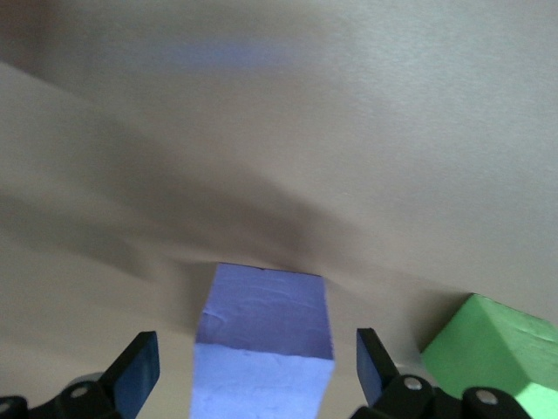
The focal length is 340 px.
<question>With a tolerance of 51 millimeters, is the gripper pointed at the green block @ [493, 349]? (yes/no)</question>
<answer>no</answer>
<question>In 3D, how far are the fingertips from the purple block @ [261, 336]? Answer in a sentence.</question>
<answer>Measured at the fingertips, my distance to the purple block @ [261, 336] is 1.9 centimeters.</answer>
